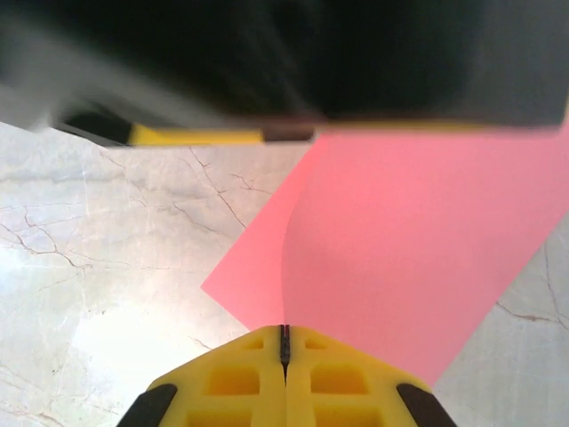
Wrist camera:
Straight-line distance, the spot at pixel [503, 313] to the marble-pattern table at [108, 223]? 175 millimetres.
Straight-line distance, the spot at pixel [332, 335] to the spot at pixel [230, 181]? 80 millimetres.
Straight-line distance, the spot at pixel [84, 365] to the spot at pixel [308, 401]? 138 millimetres.
Straight-line distance, the spot at pixel [335, 299] to the spot at pixel [112, 167]? 120 millimetres.
what depth is the marble-pattern table at [108, 223] at 162 millimetres.
please estimate depth for the spot at pixel [308, 401] 58 millimetres.
How much distance separates the camera from the spot at pixel [84, 365]? 154 millimetres.
